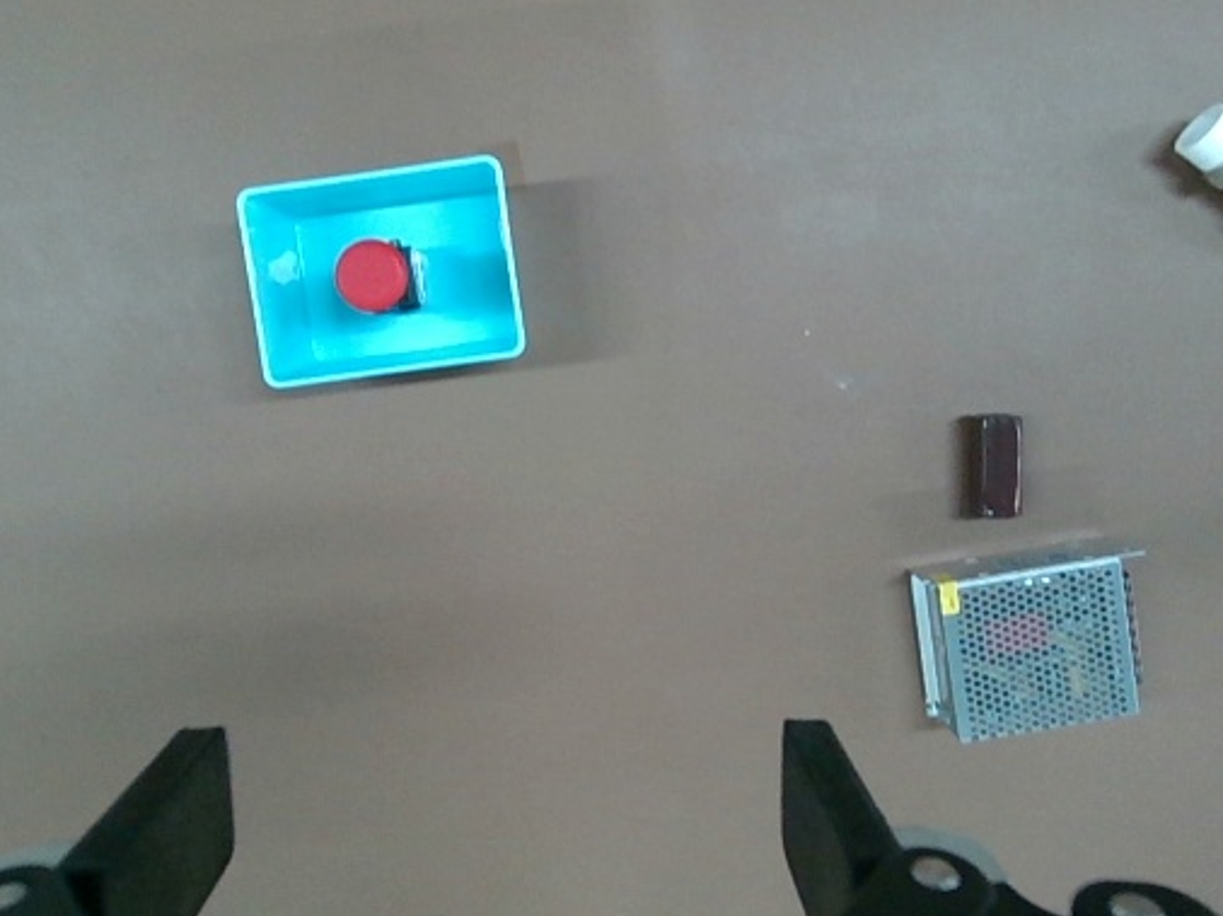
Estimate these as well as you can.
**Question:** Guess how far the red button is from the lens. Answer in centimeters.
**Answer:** Roughly 49.5 centimetres.

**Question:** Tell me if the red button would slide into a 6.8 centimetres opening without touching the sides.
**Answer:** Yep.

